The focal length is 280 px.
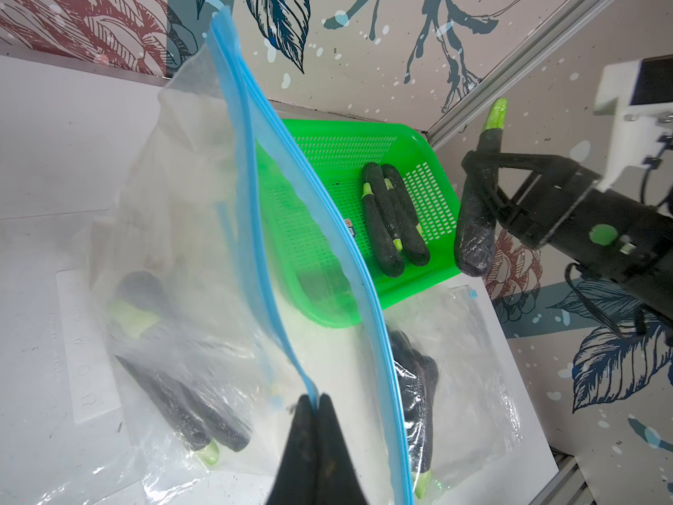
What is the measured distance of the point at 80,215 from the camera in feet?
0.969

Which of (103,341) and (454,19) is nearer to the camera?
(103,341)

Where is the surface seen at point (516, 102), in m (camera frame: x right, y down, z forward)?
(0.387, -0.306, 0.646)

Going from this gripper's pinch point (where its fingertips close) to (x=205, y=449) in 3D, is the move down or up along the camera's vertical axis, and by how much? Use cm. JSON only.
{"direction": "down", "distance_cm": 13.3}

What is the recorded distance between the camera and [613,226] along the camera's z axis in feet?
0.762

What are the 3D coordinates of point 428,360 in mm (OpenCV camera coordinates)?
(129, 144, 422)

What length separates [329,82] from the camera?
55.6cm

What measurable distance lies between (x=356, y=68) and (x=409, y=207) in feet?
0.890

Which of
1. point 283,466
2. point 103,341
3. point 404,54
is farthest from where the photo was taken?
point 404,54

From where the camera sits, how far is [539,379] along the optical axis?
644 millimetres

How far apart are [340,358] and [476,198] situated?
25.9 cm

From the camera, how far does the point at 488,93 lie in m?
0.687

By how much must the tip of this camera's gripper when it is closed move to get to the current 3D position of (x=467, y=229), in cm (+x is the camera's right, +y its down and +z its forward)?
(13.7, -7.0, 19.9)

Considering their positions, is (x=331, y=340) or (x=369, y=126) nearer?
(x=331, y=340)

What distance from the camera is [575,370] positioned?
0.590 meters

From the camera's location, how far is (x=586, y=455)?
586mm

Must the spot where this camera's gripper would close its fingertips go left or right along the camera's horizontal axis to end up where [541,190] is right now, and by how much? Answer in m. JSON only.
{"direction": "right", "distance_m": 0.174}

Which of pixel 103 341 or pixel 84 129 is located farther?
pixel 84 129

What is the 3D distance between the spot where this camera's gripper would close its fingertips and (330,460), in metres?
0.028

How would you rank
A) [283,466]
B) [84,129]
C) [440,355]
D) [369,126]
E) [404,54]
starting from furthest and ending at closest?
[404,54], [440,355], [369,126], [84,129], [283,466]

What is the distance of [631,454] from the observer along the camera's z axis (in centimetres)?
53.7

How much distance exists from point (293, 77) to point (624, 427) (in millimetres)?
821

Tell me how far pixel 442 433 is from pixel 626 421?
0.342 m

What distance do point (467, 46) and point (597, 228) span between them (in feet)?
1.660

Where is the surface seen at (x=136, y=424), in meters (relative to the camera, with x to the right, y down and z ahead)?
(-0.196, 0.158, 0.264)

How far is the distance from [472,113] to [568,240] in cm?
58.6

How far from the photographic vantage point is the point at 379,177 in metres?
0.532
